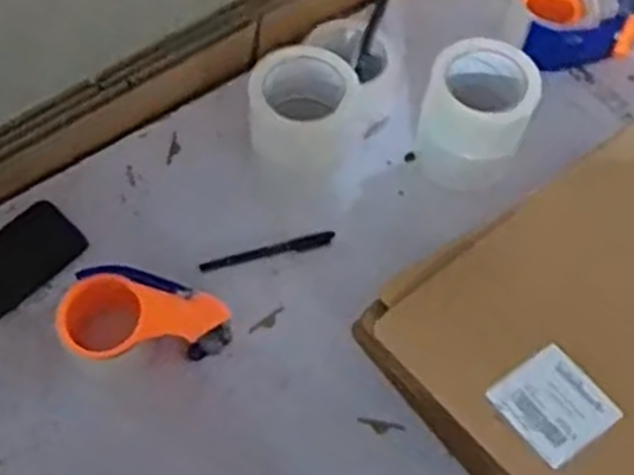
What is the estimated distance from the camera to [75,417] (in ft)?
2.686

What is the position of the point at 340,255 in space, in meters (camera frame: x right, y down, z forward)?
(0.024, 0.019, 0.925)

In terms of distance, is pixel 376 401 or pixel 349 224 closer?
pixel 376 401

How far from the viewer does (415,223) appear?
94.5 cm

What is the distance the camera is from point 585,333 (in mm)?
788

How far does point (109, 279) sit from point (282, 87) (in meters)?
0.253

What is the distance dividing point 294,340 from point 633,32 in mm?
574

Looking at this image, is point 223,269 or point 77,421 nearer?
point 77,421

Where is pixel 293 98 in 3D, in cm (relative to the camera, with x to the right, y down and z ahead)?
(-2.4, -13.8, 87.4)

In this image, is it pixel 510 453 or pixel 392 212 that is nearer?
pixel 510 453

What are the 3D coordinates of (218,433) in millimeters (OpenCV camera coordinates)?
(-94, 186, 838)

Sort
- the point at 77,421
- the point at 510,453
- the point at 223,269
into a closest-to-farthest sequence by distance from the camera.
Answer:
the point at 510,453 < the point at 77,421 < the point at 223,269

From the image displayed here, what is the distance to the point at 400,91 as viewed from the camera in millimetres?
1032

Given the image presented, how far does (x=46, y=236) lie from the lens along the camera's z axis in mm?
914

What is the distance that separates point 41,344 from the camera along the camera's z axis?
0.854 m

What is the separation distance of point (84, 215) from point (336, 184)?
275 millimetres

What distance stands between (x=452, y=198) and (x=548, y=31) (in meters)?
0.247

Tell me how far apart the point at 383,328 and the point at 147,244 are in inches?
11.03

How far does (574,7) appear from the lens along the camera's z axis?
1028mm

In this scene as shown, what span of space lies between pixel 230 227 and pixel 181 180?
0.283 feet

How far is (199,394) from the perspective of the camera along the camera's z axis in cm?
84.8

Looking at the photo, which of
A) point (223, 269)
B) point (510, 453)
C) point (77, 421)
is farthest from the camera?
point (223, 269)

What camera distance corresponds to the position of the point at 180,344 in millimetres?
853
